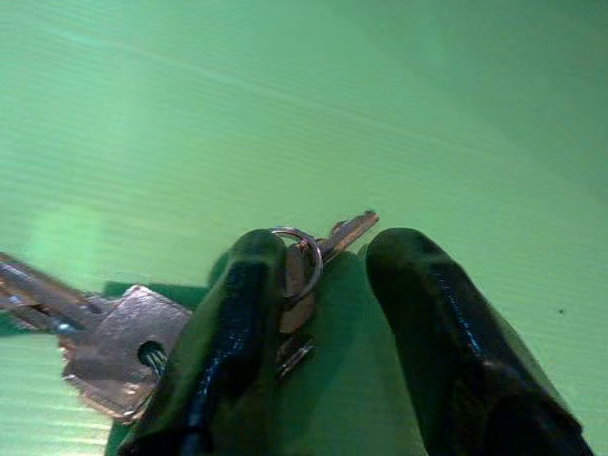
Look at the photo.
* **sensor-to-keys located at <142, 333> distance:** 9cm
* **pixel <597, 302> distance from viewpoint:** 14cm
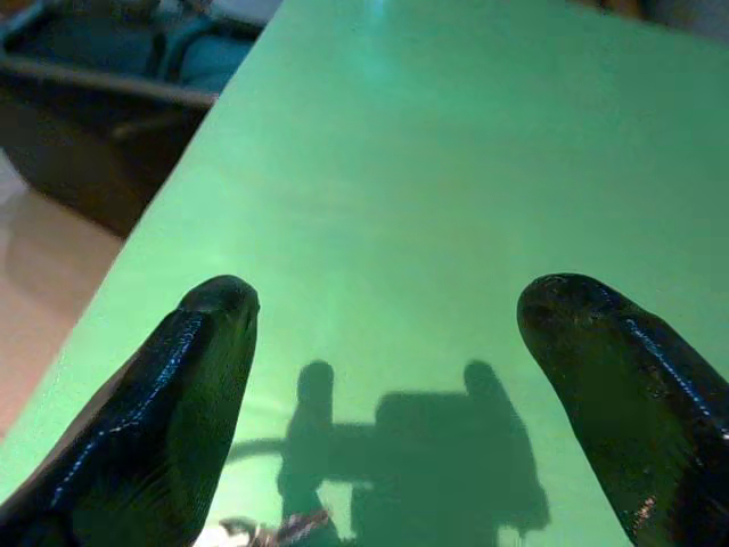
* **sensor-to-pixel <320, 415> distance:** 19cm
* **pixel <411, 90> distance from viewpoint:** 33cm
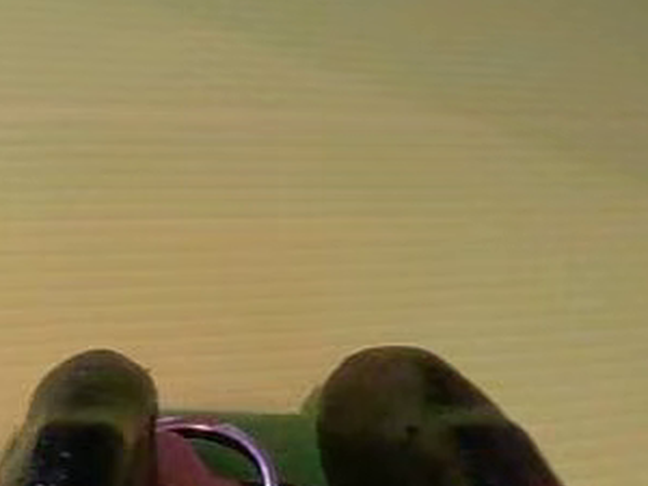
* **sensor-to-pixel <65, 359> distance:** 11cm
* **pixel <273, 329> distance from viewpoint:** 12cm
